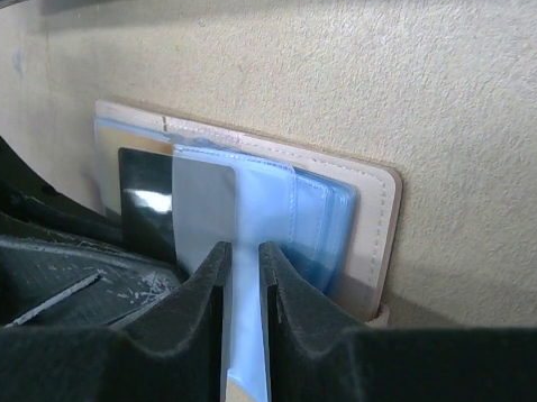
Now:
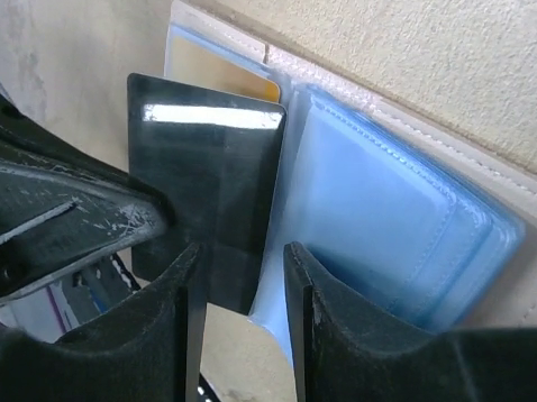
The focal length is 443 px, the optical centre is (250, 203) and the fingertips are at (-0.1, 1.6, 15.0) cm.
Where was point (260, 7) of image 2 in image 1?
[161, 89]
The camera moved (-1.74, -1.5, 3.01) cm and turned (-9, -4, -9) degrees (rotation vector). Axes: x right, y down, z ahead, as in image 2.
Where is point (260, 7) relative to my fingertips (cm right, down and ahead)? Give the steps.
Same point in image 1: (161, 89)
Lens distortion: small
Corrected for the turn = (161, 89) rotated by (9, 4, 9) degrees = (214, 2)
Shift in x = 214 - 260 = -46 px
Pixels from centre = 214 - 250 = -36 px
Depth = (focal length · move right - pixels from centre · move ahead) / shift = (443 · (-1.74) - (-36) · 3.01) / (-46) = (-770.82 - (-108.36)) / (-46) = -662.46 / (-46) = 14.4 cm
Right of the camera = (x - centre x) · depth / focal length = (260 - 250) · 14.4 / 443 = 0.3 cm
Down from the camera = (y - centre y) · depth / focal length = (7 - 203) · 14.4 / 443 = -6.4 cm
From the fingertips = (right, down, depth) - fingertips = (0.3, -6.4, 14.4) - (-0.1, 1.6, 15.0) = (0.4, -8.0, -0.6) cm
Is that point where the fingertips would close? no
